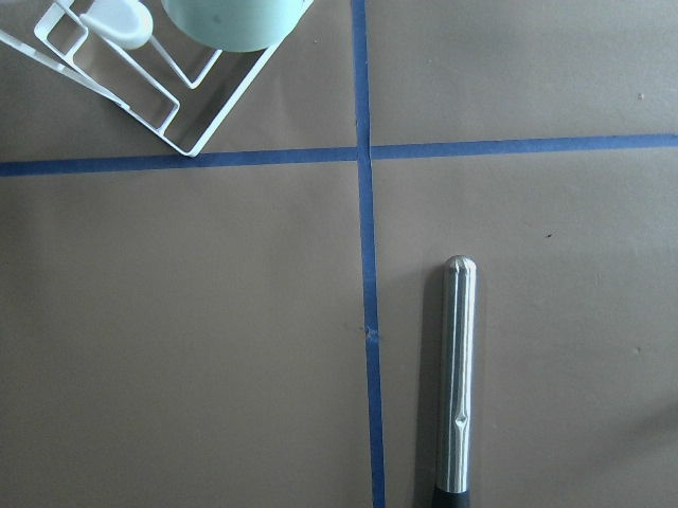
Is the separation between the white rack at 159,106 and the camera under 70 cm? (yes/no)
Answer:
yes
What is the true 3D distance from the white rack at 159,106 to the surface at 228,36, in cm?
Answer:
roughly 11.8 cm
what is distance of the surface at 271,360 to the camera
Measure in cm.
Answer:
Looks like 36.5 cm.
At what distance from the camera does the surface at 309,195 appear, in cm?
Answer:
Looks like 35.5 cm.
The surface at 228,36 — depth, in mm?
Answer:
The depth is 247 mm.
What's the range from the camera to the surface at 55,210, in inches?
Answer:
I'd say 13.7 in.
